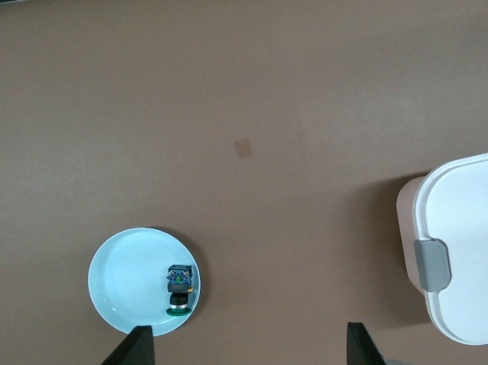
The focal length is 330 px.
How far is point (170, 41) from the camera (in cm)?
51.6
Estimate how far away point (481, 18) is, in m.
0.517
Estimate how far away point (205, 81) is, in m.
0.522
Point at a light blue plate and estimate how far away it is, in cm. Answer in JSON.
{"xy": [130, 265], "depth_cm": 54.7}
